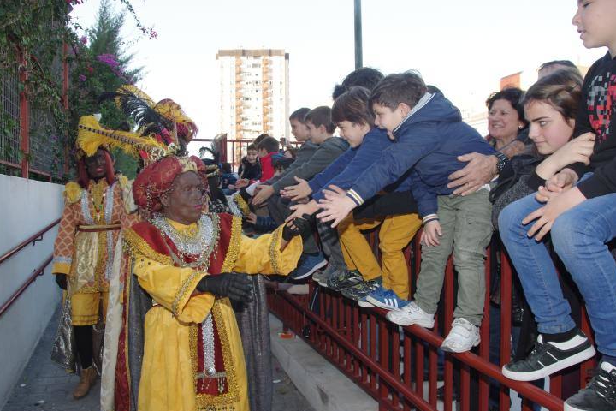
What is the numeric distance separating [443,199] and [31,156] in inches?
183

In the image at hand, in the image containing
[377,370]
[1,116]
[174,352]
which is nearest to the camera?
[174,352]

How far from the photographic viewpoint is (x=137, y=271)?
287cm

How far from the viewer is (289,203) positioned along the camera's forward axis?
180 inches

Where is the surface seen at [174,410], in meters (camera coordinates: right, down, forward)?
(-0.71, 1.08, 2.83)

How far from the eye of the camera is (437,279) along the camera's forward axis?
284cm

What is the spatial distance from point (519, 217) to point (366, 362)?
1898 millimetres

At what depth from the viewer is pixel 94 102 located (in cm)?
954

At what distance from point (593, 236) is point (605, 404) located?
20.8 inches

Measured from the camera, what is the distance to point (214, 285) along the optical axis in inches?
103

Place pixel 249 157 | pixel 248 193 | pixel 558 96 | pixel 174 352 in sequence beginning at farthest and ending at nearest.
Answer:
pixel 249 157
pixel 248 193
pixel 174 352
pixel 558 96

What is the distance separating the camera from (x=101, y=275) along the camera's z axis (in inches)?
188

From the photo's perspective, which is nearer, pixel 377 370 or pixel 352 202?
pixel 352 202

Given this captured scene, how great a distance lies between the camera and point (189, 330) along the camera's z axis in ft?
9.73

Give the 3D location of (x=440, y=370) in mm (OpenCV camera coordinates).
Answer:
(1041, 1298, 4263)

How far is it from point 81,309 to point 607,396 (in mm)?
4241

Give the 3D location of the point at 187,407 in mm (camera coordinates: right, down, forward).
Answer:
(-630, 1057, 2809)

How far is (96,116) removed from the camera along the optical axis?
17.0 feet

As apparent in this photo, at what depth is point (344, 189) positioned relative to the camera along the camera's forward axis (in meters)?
3.20

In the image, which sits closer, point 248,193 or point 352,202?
point 352,202

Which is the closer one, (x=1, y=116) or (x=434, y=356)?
(x=434, y=356)

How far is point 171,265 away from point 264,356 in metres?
0.81

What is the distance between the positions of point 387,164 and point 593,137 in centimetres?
91
